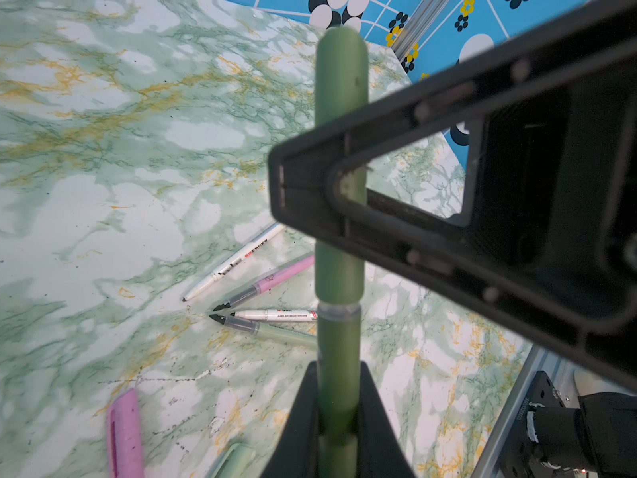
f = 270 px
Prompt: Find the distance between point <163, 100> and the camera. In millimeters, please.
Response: The distance between the lens and point <163, 100> is 298 millimeters.

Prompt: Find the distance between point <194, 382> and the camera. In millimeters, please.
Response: The distance between the lens and point <194, 382> is 221 millimeters.

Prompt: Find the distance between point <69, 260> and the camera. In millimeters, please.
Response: The distance between the lens and point <69, 260> is 212 millimeters.

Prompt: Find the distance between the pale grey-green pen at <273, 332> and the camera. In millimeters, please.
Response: The distance between the lens and the pale grey-green pen at <273, 332> is 260 millimeters.

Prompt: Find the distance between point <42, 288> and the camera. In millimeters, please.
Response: The distance between the lens and point <42, 288> is 200 millimeters.

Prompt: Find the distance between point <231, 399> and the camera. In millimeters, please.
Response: The distance between the lens and point <231, 399> is 228 millimeters.

